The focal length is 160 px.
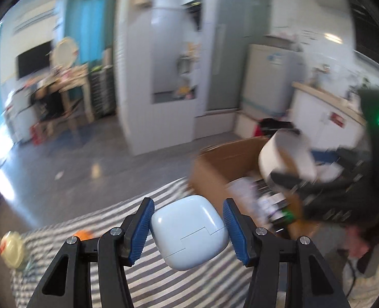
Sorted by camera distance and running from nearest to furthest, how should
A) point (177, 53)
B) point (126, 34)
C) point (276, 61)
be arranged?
point (126, 34) < point (276, 61) < point (177, 53)

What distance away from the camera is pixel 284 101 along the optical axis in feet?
4.01

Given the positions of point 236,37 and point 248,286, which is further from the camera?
point 236,37

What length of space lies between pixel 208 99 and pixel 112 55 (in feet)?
5.45

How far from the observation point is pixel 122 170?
3.840ft

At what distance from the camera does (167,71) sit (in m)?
1.18

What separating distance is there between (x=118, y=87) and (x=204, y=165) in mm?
1653

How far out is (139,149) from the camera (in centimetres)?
133.8

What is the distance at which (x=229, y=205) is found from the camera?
98mm

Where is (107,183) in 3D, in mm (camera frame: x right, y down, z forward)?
(-612, 218, 1038)

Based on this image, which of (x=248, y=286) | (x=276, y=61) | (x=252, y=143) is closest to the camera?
(x=248, y=286)

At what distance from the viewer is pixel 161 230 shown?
0.09 meters

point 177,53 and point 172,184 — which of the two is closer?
point 172,184

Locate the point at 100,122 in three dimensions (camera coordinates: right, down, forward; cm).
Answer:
(-122.4, -44.9, 189.3)

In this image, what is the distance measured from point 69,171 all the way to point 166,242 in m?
1.46

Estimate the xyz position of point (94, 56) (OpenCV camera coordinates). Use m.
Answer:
(-1.451, -1.529, 1.743)

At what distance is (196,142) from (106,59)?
186.2cm

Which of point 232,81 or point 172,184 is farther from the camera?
point 232,81

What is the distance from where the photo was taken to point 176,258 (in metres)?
0.08

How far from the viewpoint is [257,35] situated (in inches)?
48.35

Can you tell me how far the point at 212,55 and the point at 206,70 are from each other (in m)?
0.16

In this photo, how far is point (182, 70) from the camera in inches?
48.67

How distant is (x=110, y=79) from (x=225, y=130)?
167.3cm
